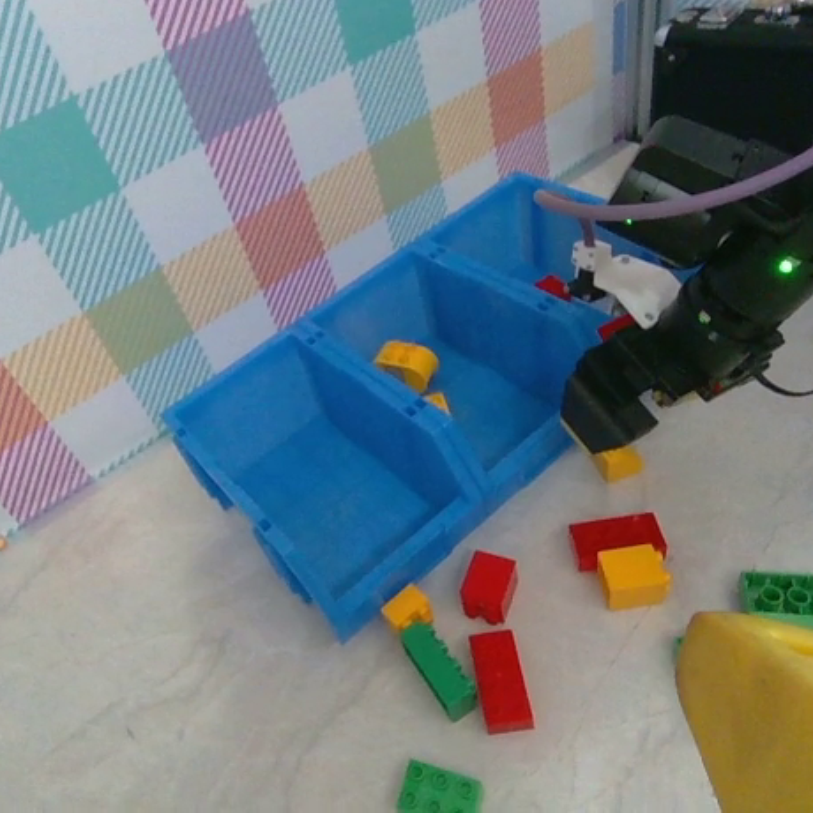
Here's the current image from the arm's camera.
Q1. Which way, left or right, should a helper shove the red lego located at column 488, row 584, as seen by the camera, so the gap between it and the gripper grows?
A1. Right.

Q2. Is the gripper's horizontal pixel coordinate larger or smaller than the green brick located at column 426, row 649's, when x is measured from the right edge of the camera image?
A2. Larger.

